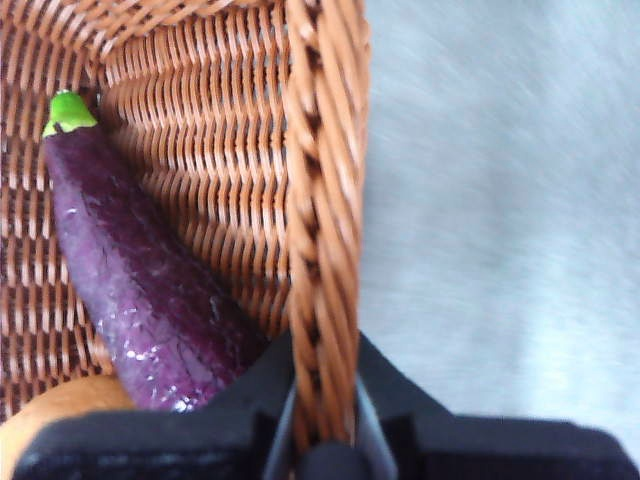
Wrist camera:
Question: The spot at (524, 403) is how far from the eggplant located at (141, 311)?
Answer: About 14.2 cm.

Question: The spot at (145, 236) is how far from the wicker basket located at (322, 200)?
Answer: About 8.4 cm.

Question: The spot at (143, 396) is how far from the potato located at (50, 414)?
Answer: About 5.5 cm.

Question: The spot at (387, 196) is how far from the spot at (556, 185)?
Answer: About 6.5 cm.

